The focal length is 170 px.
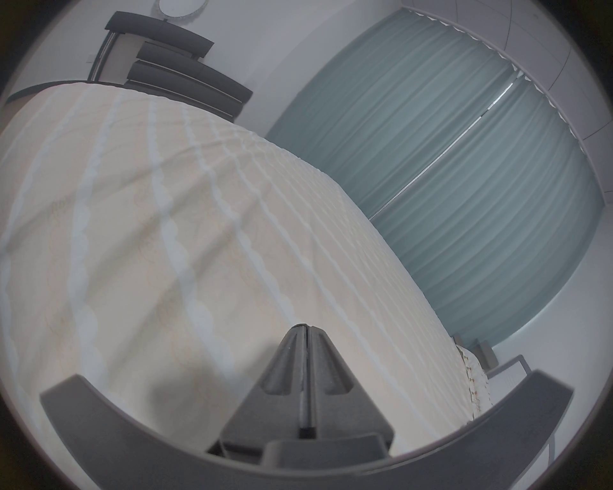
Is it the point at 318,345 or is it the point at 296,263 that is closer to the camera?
the point at 318,345

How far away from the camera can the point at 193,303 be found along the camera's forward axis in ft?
0.329

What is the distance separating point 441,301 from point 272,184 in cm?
154.3

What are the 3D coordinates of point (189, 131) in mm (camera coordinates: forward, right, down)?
(221, -207, -201)

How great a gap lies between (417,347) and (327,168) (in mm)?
1554

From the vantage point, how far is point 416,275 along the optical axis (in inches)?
47.41

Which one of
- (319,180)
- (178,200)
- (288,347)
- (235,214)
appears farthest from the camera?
(319,180)

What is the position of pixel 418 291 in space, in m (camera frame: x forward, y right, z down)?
(0.800, 0.627, 0.263)

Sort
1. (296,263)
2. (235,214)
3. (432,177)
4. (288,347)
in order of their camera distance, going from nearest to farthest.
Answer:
(288,347)
(235,214)
(296,263)
(432,177)

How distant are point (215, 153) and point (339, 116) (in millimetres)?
1654

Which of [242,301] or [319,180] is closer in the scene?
[242,301]

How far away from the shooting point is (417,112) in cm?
100.3

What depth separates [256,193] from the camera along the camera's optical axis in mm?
255

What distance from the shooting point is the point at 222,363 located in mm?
89

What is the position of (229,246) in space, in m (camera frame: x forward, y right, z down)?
(0.156, -0.076, 0.002)

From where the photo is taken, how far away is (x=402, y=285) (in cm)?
57.9

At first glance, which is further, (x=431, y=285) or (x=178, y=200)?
(x=431, y=285)

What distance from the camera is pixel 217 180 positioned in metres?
0.204

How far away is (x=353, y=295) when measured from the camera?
26.6cm

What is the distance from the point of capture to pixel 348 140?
4.478 ft

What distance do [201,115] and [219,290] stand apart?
0.429m

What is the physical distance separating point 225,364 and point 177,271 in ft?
0.244

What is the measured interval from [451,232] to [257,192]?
1.432 metres
